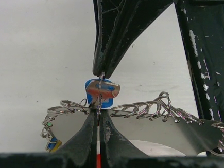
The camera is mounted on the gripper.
how far is the blue oblong plastic tag seen at (107, 103) from pixel (48, 96) in real life
I need it in inches. Round it. Spell it out.
five inches
What's the distance from my viewpoint to pixel (185, 71), in inches? Round it. Spell it out.
ten inches
Which object, pixel (107, 22) or the blue oblong plastic tag seen at (107, 103), has more distance to the camera?
the blue oblong plastic tag seen at (107, 103)
How far from the camera would you say pixel (85, 38) is, in inches? Round it. Spell it out.
eleven inches
between pixel (151, 57) and pixel (3, 126) which is further from camera
pixel (151, 57)
